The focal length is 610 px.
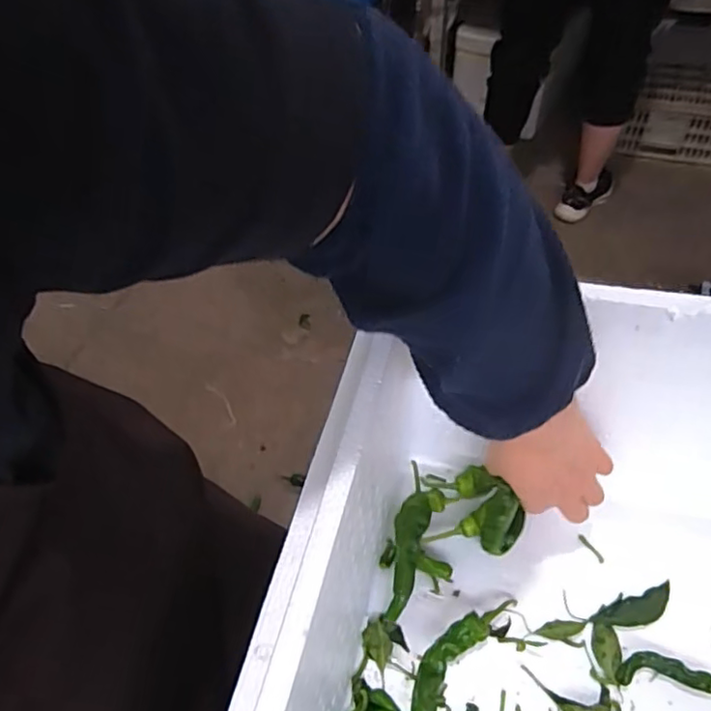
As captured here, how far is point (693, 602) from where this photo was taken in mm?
513

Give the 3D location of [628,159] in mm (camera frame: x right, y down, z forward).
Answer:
(819, -571, 1968)

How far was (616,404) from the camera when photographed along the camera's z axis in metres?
0.508

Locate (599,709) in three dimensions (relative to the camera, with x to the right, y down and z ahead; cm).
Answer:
(19.3, 28.1, 45.4)

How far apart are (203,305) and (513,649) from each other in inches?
46.64

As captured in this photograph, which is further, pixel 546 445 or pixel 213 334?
pixel 213 334

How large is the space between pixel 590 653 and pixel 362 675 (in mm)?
193

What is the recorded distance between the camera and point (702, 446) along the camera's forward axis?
51.3 cm

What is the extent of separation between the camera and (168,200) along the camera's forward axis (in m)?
0.210

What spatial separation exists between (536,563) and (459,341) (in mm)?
305

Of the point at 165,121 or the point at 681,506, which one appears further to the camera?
the point at 681,506

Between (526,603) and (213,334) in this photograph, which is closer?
(526,603)

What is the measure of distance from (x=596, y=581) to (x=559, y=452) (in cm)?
16.2

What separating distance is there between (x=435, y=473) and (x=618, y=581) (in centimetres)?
19.3

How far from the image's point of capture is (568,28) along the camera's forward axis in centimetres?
170.2

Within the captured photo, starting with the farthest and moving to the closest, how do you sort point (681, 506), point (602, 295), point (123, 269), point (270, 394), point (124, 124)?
point (270, 394) → point (681, 506) → point (602, 295) → point (123, 269) → point (124, 124)

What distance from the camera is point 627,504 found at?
0.567 metres

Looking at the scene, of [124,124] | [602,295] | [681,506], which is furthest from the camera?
[681,506]

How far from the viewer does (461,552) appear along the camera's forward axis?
0.557 metres

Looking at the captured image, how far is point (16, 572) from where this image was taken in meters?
0.234

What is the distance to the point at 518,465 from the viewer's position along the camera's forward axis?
47.9 cm

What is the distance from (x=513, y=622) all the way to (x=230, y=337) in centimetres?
112.4

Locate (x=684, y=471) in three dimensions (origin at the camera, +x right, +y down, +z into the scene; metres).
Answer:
(0.289, 0.105, 0.536)
